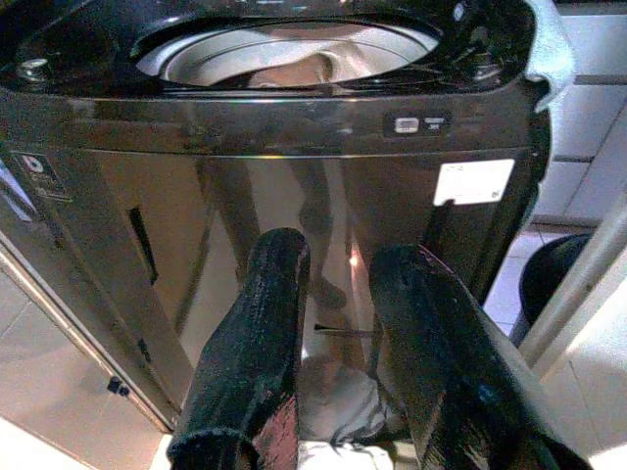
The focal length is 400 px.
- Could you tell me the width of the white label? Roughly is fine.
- 2 in
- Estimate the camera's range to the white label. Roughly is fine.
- 12 in
